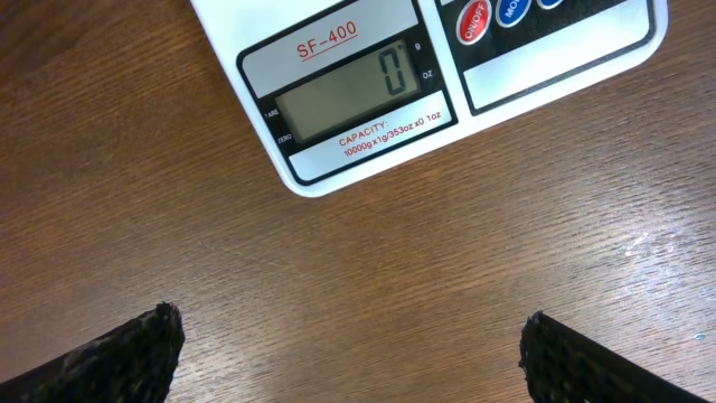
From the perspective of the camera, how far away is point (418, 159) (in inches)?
6.26

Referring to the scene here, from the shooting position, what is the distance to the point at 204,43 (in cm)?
15.3

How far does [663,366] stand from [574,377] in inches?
5.88

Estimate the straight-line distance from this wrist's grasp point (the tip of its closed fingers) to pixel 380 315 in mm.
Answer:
87

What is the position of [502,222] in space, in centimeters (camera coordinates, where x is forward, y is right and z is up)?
(16.3, 6.5, -0.9)

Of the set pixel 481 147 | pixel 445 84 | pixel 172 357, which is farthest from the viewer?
pixel 481 147

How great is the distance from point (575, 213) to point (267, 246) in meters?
0.141

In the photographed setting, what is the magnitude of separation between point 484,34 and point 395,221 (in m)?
0.083

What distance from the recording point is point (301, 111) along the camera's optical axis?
139mm

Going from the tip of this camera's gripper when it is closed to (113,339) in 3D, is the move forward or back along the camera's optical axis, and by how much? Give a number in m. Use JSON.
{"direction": "back", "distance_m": 0.023}

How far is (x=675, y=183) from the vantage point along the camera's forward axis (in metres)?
0.154

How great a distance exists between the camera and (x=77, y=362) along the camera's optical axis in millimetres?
64

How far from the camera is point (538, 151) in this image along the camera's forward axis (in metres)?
0.155

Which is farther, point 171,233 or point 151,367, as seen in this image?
point 171,233

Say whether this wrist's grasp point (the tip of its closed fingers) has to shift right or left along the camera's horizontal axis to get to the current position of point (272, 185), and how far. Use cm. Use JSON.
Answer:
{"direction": "left", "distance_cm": 3.8}

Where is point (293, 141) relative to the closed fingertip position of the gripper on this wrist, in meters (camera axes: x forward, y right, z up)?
(0.048, -0.025, 0.058)

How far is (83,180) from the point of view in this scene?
6.77 inches

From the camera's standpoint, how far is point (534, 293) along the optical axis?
0.560 ft

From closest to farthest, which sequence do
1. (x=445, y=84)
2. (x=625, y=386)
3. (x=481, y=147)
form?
(x=625, y=386) → (x=445, y=84) → (x=481, y=147)

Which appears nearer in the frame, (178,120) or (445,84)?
(445,84)

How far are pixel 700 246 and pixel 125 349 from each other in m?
0.218

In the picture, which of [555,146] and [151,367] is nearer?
[151,367]

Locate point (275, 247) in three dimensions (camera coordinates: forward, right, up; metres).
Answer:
(0.174, -0.040, -0.022)

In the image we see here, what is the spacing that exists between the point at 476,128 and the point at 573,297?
3.80 inches

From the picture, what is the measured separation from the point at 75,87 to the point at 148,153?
0.138ft

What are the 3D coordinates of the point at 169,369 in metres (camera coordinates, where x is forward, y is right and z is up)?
(0.088, -0.046, -0.041)

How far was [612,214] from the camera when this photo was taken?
15.9 cm
